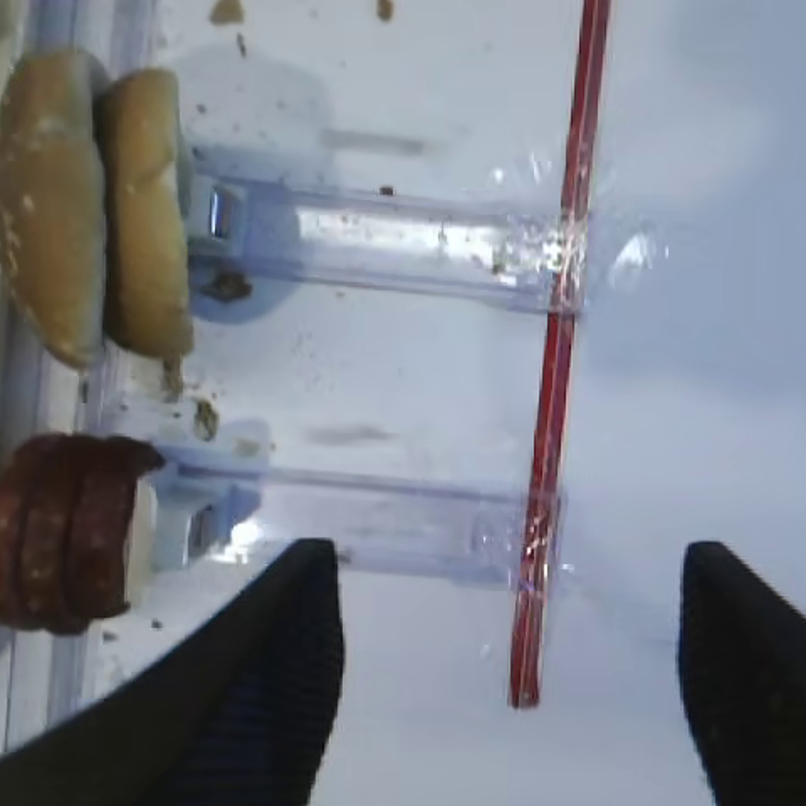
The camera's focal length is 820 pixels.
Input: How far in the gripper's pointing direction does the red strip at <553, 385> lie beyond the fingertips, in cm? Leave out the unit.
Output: 18.9
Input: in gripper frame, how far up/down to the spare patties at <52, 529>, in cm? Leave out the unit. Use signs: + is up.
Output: -5.6
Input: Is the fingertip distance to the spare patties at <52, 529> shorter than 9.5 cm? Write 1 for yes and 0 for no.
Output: 0
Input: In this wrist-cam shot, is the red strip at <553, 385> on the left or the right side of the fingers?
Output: right
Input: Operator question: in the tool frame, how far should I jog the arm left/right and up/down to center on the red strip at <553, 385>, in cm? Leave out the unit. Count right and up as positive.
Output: (1.7, -4.3)
